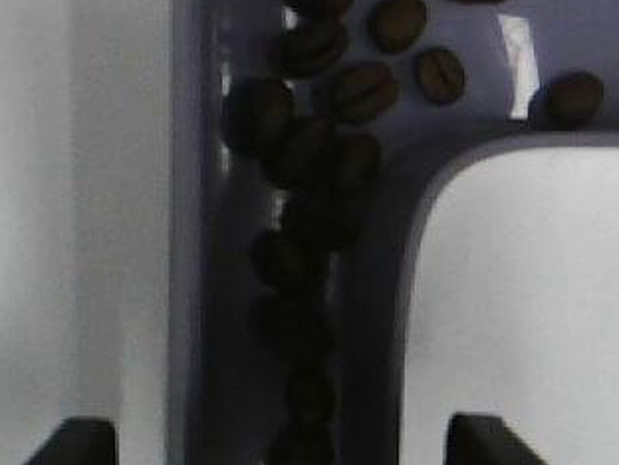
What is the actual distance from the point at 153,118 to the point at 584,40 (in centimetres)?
7.1

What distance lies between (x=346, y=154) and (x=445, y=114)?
0.065 ft

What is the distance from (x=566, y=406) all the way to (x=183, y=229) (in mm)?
71

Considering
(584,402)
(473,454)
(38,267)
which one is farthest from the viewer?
(584,402)

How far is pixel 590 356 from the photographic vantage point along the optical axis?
0.164 m

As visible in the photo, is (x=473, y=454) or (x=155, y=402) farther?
(x=155, y=402)

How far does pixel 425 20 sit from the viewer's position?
0.491 ft

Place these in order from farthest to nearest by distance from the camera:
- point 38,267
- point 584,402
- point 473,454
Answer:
point 584,402 → point 38,267 → point 473,454

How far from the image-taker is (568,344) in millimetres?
163

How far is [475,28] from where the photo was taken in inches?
6.06

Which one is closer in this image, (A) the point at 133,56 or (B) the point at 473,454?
(B) the point at 473,454

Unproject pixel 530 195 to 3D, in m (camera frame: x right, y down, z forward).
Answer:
(0.036, -0.006, 0.159)

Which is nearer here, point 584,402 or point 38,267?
point 38,267

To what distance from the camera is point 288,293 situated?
0.141m

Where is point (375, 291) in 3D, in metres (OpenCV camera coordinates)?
(0.010, 0.008, 0.142)

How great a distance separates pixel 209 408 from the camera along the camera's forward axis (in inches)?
5.62

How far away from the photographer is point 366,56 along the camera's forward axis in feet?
0.487

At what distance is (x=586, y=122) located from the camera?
16.0 cm

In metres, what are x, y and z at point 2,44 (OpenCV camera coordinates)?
(-0.043, -0.026, 0.135)

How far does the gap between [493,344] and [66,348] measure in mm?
67

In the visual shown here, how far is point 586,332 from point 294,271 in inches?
2.15

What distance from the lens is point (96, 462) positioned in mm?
105

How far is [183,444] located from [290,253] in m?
0.033
